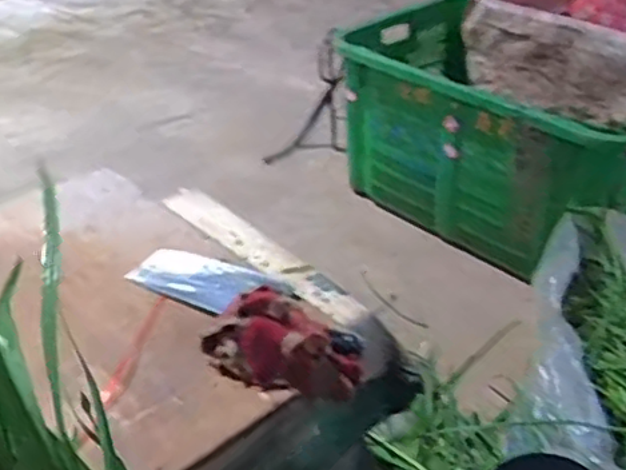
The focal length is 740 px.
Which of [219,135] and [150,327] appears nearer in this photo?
[150,327]

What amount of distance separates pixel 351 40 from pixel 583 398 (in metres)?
0.936

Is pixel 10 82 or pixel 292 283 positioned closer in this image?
pixel 292 283

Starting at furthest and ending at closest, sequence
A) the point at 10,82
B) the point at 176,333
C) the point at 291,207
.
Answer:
1. the point at 10,82
2. the point at 291,207
3. the point at 176,333

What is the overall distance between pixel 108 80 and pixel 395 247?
1205mm

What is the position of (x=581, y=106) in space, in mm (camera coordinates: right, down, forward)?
(620, -297, 1704)

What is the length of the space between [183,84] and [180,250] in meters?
1.490

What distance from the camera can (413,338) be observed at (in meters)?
1.361

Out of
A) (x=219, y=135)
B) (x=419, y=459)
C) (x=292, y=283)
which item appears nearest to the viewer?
(x=292, y=283)

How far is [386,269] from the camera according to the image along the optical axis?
4.954 ft

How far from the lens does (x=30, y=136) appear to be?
6.411ft

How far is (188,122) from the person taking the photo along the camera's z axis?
6.794 feet

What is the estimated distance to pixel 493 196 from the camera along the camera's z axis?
4.709ft

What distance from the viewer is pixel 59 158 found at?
193.7 cm

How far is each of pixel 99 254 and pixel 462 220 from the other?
2.860 ft

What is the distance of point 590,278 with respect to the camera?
124.6 centimetres

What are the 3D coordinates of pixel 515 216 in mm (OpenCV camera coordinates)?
(389, -35, 1419)

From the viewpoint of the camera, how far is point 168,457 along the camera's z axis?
24.92 inches

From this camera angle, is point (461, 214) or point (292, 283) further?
point (461, 214)

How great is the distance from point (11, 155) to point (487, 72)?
120.5 centimetres

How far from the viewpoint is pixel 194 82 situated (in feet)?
7.442

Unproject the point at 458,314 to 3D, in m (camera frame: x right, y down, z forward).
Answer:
(0.282, 0.154, 1.443)

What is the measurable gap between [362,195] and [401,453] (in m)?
0.801
